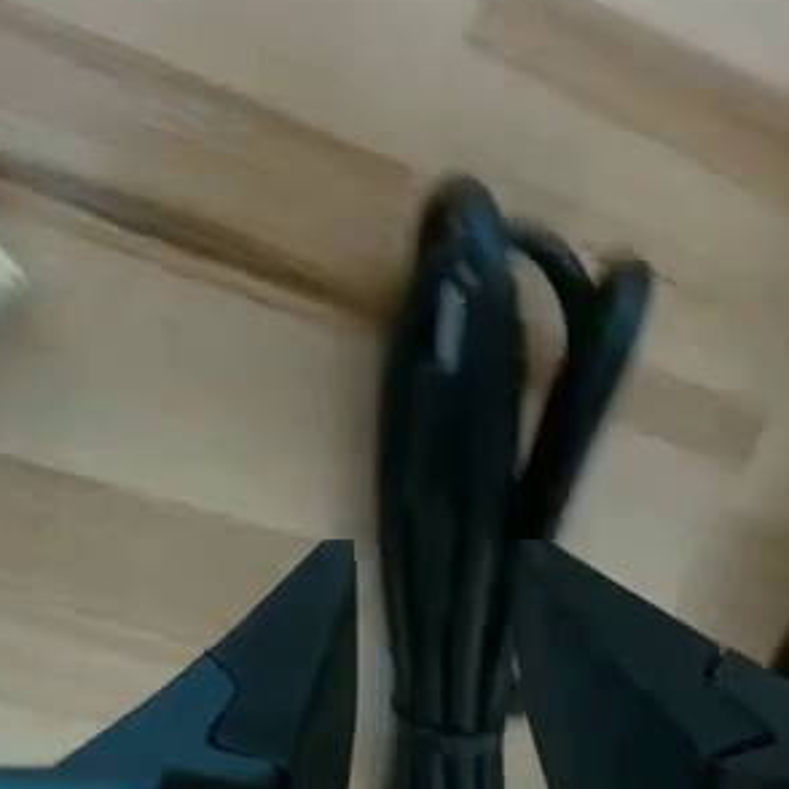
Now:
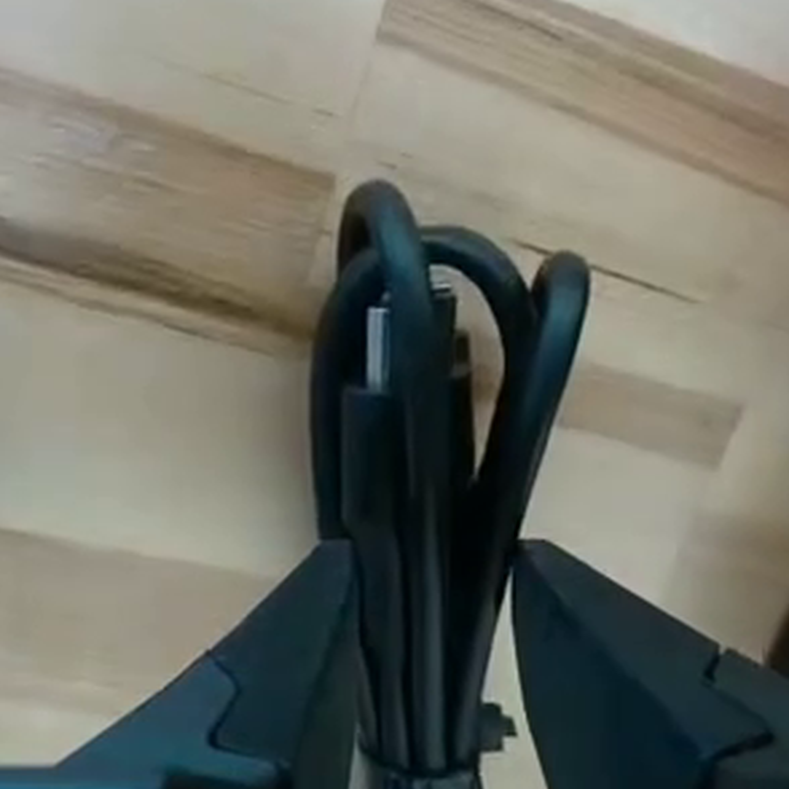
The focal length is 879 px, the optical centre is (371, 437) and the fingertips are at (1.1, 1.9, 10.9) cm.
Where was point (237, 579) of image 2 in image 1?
[288, 540]
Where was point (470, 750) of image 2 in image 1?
[498, 716]
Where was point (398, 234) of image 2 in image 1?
[485, 229]
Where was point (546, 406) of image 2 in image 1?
[602, 400]
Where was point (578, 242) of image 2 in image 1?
[638, 248]
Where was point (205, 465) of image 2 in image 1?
[267, 429]
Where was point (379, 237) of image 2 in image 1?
[467, 230]
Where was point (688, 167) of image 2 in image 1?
[743, 187]
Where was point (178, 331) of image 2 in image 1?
[254, 300]
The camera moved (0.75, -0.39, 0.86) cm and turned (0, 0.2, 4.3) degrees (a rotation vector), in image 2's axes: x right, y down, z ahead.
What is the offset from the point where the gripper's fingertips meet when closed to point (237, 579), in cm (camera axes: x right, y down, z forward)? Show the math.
Same point in image 1: (288, 540)
Lens distortion: small
Without the rotation = (288, 540) rotated by (0, -0.2, -4.3) degrees = (293, 546)
Parallax in x = 293 − 237 = 56 px
Pixels from centre = 293 − 371 = -78 px
Depth = (focal length × move right − pixels from centre × move ahead) ÷ parallax = (879 × 0.75 − (-78) × 0.86) ÷ 56 = (659.25 − (-67.08)) ÷ 56 = 726.33 ÷ 56 = 13.0 cm
Right of the camera = (x − centre x) × depth ÷ focal length = (237 − 371) × 13.0 ÷ 879 = -2.0 cm
Down from the camera = (y − centre y) × depth ÷ focal length = (579 − 437) × 13.0 ÷ 879 = 2.1 cm
Offset = (right, down, depth) − fingertips = (-2.0, 2.1, 13.0) − (1.1, 1.9, 10.9) = (-3.1, 0.2, 2.1) cm
If I closed now, would that point be between the fingertips? no
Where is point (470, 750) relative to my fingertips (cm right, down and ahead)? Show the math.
Same point in image 1: (498, 716)
Lens distortion: small
Without the rotation = (498, 716) rotated by (0, -0.2, -4.3) degrees = (515, 706)
Parallax in x = 515 − 470 = 45 px
Pixels from centre = 515 − 371 = 144 px
Depth = (focal length × move right − pixels from centre × move ahead) ÷ parallax = (879 × 0.75 − 144 × 0.86) ÷ 45 = (659.25 − 123.84) ÷ 45 = 535.41 ÷ 45 = 11.9 cm
Right of the camera = (x − centre x) × depth ÷ focal length = (470 − 371) × 11.9 ÷ 879 = 1.3 cm
Down from the camera = (y − centre y) × depth ÷ focal length = (750 − 437) × 11.9 ÷ 879 = 4.2 cm
Offset = (right, down, depth) − fingertips = (1.3, 4.2, 11.9) − (1.1, 1.9, 10.9) = (0.2, 2.3, 1.0) cm
If I closed now, would that point be between the fingertips? no
